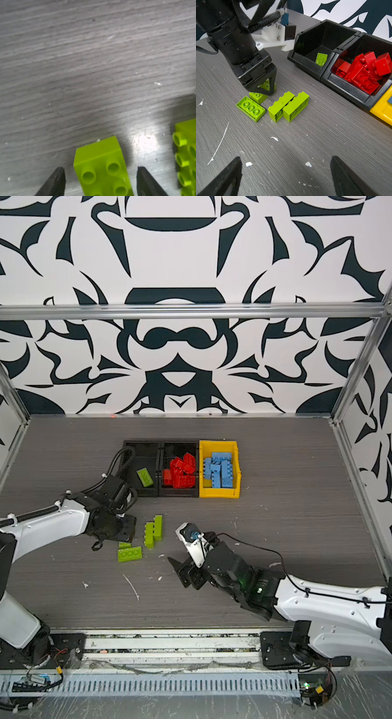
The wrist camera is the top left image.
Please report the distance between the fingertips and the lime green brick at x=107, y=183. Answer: Around 1.4 cm, I'd say.
